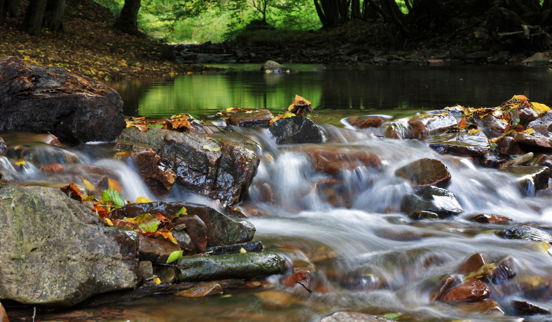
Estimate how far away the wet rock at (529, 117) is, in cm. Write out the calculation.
Edge pixels: (519, 123), (536, 112)
Physical size: about 29.8 cm
Size in pixels = sqrt((536 - 519)^2 + (123 - 112)^2) = 20 px
Focal length: about 490 px
Distance = focal length * physical size / size in pixels = 490 * 29.8 / 20 = 730.1 cm
